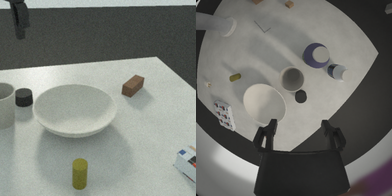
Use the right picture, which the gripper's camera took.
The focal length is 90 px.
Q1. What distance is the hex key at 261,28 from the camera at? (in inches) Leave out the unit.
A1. 8.3

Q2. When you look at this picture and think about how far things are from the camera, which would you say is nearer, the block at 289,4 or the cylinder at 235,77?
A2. block

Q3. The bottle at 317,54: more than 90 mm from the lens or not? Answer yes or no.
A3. yes

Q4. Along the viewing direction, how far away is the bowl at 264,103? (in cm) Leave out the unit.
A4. 33.1

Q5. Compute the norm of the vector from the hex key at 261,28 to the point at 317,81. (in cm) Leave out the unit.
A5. 27.7

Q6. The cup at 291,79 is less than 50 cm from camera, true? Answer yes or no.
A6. yes

